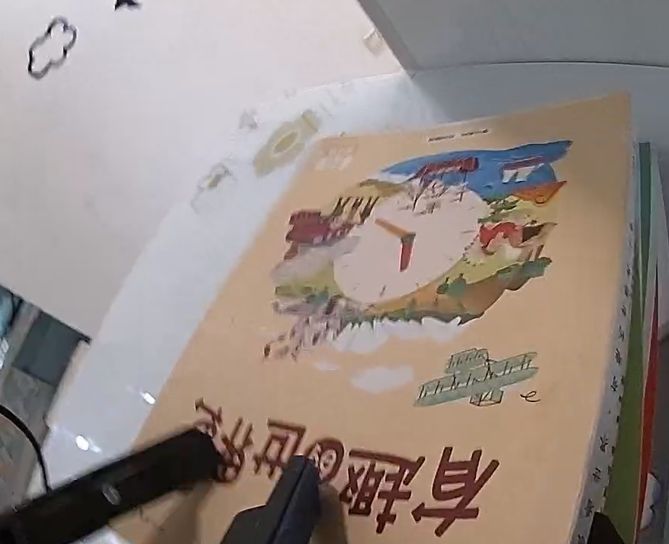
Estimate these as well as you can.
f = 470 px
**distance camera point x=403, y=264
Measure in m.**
around 0.152 metres

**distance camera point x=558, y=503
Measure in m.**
around 0.075 metres

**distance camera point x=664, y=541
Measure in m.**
around 0.101 metres

